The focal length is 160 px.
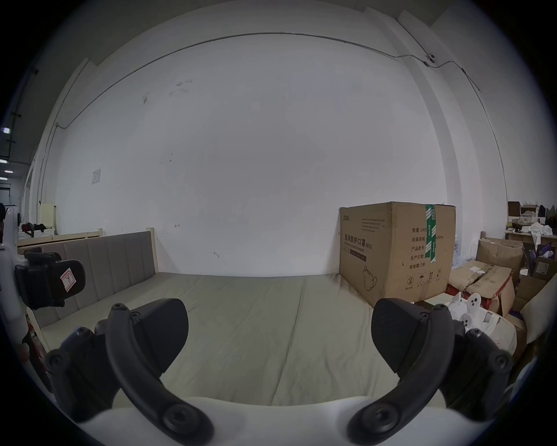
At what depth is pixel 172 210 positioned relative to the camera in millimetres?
1144

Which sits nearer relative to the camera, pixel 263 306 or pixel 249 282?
pixel 263 306

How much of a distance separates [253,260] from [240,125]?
1.045 meters

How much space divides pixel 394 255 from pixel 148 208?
1.727m

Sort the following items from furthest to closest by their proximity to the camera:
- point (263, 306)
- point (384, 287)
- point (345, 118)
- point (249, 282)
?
point (345, 118) > point (249, 282) > point (263, 306) > point (384, 287)

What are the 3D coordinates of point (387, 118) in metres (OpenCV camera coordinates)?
(1.048, -1.010, 1.141)

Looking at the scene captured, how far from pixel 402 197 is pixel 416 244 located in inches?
33.47

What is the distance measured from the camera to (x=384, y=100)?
1130 mm

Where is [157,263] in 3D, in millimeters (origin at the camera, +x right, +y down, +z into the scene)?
(-1044, 348, 1143)

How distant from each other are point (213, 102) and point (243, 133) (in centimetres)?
46.8

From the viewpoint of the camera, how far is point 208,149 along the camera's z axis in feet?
3.723

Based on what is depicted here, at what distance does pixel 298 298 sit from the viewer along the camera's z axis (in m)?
0.813

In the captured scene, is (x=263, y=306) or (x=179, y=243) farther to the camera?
(x=179, y=243)

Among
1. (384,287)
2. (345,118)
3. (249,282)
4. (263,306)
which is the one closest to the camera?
(384,287)

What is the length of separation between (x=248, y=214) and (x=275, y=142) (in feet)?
1.909

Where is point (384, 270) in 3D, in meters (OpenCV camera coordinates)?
(0.463, 0.205, 0.603)

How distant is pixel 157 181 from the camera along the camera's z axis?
1.131 m

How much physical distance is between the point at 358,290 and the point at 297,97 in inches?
59.81

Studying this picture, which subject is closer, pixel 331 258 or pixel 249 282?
pixel 249 282

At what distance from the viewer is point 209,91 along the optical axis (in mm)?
1112

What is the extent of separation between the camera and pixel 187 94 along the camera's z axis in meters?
1.105

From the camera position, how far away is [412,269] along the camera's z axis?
0.567 meters

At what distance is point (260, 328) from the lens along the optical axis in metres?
0.555
